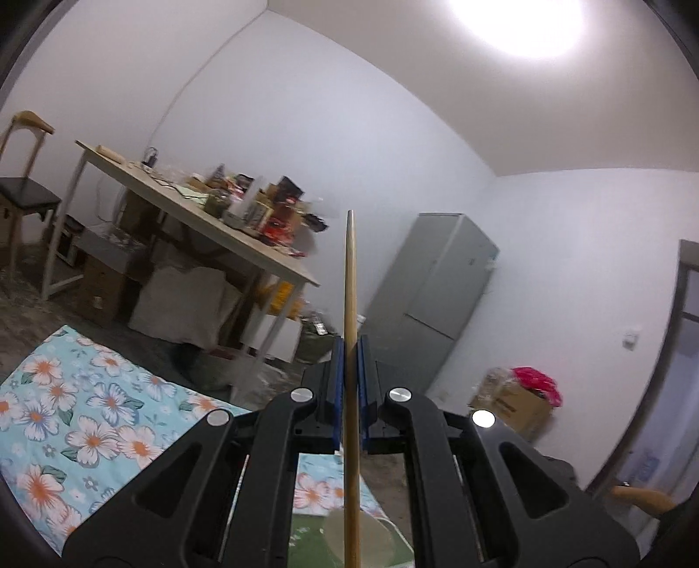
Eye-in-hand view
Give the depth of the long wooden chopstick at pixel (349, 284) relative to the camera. 0.15m
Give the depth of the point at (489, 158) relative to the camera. 2.59m
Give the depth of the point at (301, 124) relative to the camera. 2.02m
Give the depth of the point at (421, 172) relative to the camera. 2.44m
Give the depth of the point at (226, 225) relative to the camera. 1.08m
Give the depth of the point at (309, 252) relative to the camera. 2.24m
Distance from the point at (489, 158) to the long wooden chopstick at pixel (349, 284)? 3.22m
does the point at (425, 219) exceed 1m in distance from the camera yep
